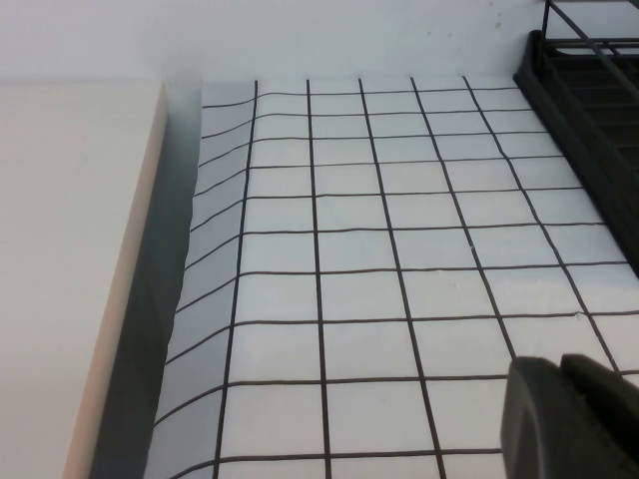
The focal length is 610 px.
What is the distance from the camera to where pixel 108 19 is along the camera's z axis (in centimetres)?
52.5

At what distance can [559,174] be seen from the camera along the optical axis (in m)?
0.45

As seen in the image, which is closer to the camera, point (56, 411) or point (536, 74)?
point (56, 411)

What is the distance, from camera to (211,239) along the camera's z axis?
0.40m

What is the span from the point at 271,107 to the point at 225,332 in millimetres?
257

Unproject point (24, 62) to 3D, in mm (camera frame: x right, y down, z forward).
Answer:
(-265, -163, 546)

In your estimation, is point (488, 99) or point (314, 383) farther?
point (488, 99)

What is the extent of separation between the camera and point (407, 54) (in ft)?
1.83

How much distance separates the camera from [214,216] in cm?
42.0

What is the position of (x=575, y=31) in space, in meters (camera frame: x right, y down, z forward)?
(0.213, -0.180, 0.513)

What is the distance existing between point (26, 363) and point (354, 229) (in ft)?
0.67

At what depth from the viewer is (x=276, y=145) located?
1.564 feet

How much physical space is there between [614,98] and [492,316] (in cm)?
28.6

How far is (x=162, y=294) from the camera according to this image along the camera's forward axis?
0.65m

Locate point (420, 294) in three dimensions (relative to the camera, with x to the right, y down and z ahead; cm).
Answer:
(5.7, 2.9, 35.0)

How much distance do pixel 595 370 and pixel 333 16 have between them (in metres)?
0.48

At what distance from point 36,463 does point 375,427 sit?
0.15 metres

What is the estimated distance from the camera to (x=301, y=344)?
1.053ft

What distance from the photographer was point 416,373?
30.8cm

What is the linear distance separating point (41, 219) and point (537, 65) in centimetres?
42.1

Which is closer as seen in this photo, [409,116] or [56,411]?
[56,411]
